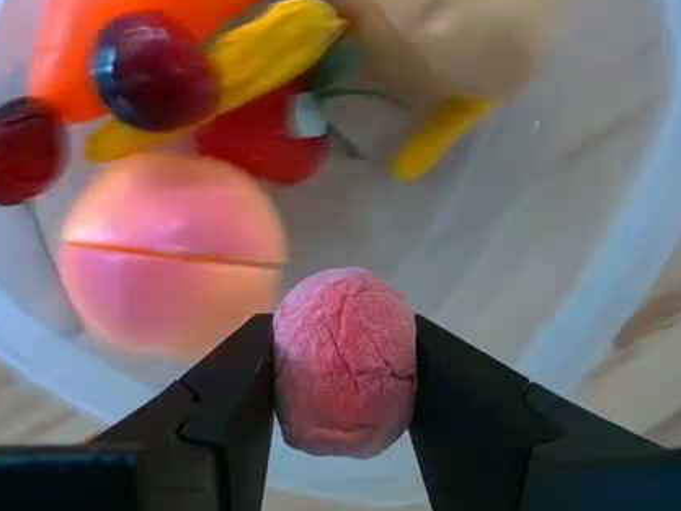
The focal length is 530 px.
| the spot at pixel (144, 116) depth value | 4.2 in |
| the spot at pixel (637, 288) depth value | 8.8 in |
| the spot at pixel (258, 77) depth value | 4.6 in |
| the pink textured ball at (342, 358) depth value | 3.4 in |
| the spot at pixel (572, 319) depth value | 8.6 in |
| the spot at pixel (276, 490) depth value | 7.8 in |
